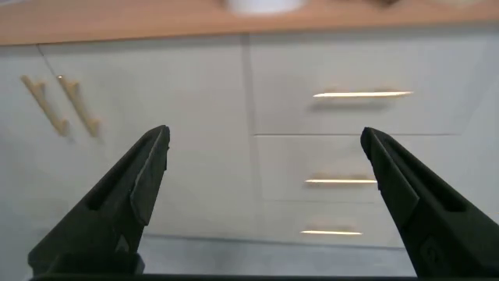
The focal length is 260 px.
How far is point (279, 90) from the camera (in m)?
0.492
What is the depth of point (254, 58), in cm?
45.5
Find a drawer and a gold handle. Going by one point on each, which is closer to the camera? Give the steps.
Drawer: at (306, 65), depth ≈ 45.5 cm
Gold handle: at (70, 87), depth ≈ 51.6 cm
Depths: 45.5 < 51.6
Closer: drawer
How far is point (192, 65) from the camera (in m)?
0.473
